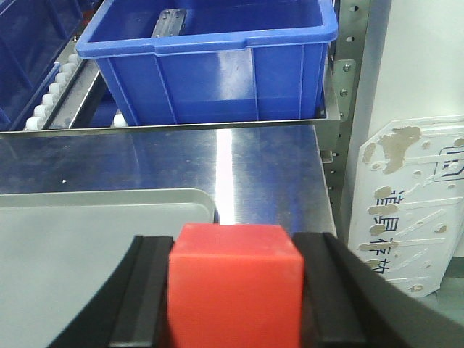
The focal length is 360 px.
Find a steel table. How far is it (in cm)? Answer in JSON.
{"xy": [180, 159], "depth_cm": 49.4}
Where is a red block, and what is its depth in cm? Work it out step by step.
Location: (233, 290)
Edge pixels: (168, 285), (303, 285)
Size in pixels = 303 − 168 = 135 px
Actual size ≈ 3.4 cm
Distance = focal length × actual size / size in pixels = 360 × 3.4 / 135 = 9.1 cm
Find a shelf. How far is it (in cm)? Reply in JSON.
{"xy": [217, 127], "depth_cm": 53.1}
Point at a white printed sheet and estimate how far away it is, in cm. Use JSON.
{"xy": [413, 211], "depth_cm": 95.2}
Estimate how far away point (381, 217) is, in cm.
100.8
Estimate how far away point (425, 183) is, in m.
0.89
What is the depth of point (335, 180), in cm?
99.1
